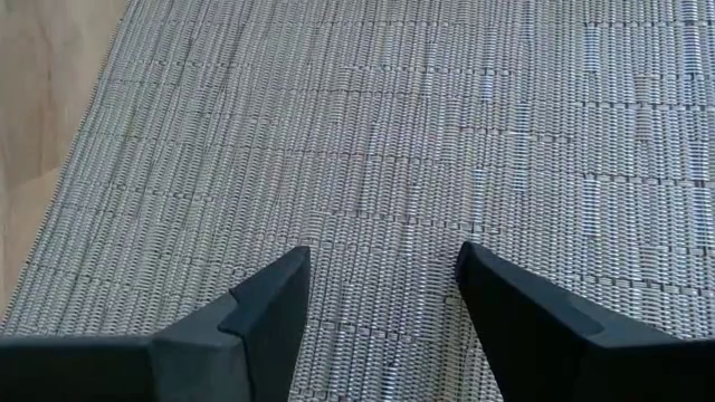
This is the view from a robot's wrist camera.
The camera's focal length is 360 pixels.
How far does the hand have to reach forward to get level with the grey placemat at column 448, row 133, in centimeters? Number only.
2.9

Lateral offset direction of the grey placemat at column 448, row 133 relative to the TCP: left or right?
right

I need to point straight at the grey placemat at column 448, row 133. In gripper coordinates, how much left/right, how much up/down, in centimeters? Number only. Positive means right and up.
2.1, 3.4

